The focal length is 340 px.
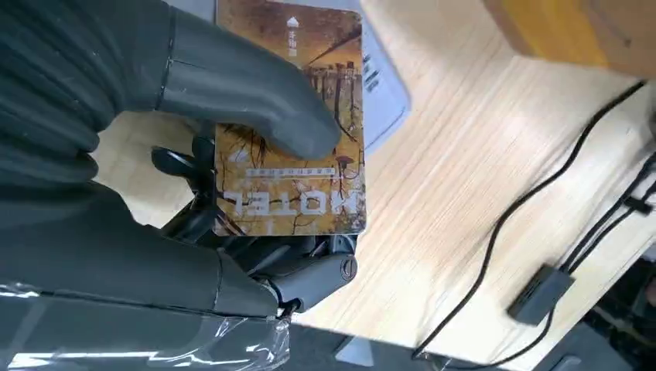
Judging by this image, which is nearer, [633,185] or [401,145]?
[401,145]

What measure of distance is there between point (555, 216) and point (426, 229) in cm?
18.7

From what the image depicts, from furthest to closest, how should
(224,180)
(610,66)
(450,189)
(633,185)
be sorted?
1. (633,185)
2. (450,189)
3. (610,66)
4. (224,180)

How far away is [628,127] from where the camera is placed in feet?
1.121

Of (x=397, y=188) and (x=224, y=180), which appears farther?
(x=397, y=188)

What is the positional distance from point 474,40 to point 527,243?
24.5cm

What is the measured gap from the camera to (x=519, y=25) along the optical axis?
0.201 metres

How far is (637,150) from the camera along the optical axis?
14.61 inches

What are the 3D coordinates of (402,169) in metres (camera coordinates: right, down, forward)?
(0.051, -0.013, 0.232)

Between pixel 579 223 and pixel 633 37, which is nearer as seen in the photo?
pixel 633 37

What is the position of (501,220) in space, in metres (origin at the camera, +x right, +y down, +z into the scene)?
(0.161, 0.031, 0.311)

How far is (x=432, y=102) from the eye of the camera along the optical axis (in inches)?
8.59

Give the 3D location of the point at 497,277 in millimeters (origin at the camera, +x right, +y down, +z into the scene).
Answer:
(184, 97, 363)

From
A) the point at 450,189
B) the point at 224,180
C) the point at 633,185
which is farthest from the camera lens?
the point at 633,185

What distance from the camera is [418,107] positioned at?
215 millimetres

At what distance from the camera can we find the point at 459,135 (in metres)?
0.242

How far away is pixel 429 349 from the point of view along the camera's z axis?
0.366m

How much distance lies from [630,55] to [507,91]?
0.278ft

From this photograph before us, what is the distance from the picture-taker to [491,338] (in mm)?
431

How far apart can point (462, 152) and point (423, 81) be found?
0.235 ft

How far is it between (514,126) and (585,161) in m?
0.136

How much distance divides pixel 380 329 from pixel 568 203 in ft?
0.812

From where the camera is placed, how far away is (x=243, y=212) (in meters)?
0.116
